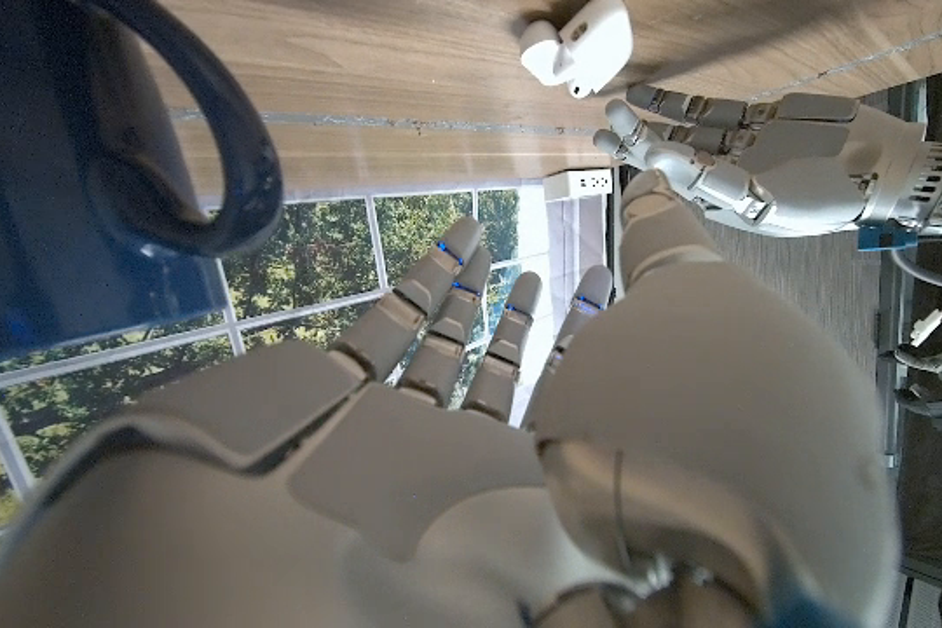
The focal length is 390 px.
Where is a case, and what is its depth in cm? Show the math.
Pixel: (578, 42)
Opposite edges: (529, 71), (631, 32)
Span in the image = √((631 - 529)² + (71 - 32)²) = 109 px
Actual span ≈ 5.6 cm
Distance = focal length × actual span / span in the image = 390 × 5.6 / 109 = 20.0 cm
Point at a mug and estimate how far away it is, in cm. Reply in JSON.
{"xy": [84, 157], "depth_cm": 9.4}
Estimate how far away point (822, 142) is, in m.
0.259
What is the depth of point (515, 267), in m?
0.793
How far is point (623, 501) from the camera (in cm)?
5.2
